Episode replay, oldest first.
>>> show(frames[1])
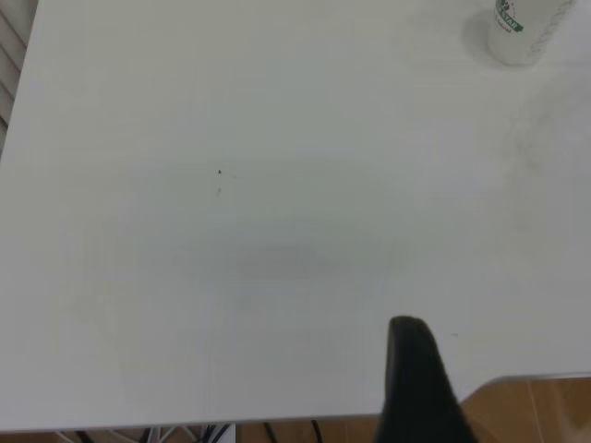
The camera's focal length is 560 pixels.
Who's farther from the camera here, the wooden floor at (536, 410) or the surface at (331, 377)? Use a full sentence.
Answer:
Of the wooden floor at (536, 410) and the surface at (331, 377), the one farther from the camera is the wooden floor at (536, 410).
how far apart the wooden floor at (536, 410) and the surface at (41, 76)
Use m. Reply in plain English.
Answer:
Straight-line distance, the wooden floor at (536, 410) to the surface at (41, 76): 1.173m.
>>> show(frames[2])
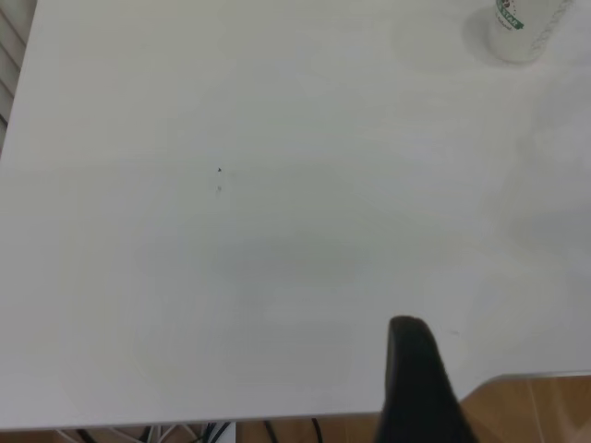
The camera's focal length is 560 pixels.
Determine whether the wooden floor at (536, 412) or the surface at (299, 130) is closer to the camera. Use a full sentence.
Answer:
Of the two, the wooden floor at (536, 412) and the surface at (299, 130), the one nearest the camera is the surface at (299, 130).
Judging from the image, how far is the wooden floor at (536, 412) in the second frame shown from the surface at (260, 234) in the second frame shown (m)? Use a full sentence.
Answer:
A straight line from the wooden floor at (536, 412) in the second frame shown to the surface at (260, 234) in the second frame shown would be 0.993m long.
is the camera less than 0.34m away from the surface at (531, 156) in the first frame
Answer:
No.
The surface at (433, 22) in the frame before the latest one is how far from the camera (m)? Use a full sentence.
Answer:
The surface at (433, 22) in the frame before the latest one appears at a camera distance of 0.638m.
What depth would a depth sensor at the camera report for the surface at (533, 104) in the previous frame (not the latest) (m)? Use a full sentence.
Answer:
From where the picture was taken, the surface at (533, 104) in the previous frame (not the latest) is about 0.587m away.
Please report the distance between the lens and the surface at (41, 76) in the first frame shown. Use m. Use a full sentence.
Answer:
The camera is separated from the surface at (41, 76) in the first frame shown by 0.615m.
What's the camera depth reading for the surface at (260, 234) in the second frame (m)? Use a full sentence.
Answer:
The camera depth at the surface at (260, 234) in the second frame is 0.528m.
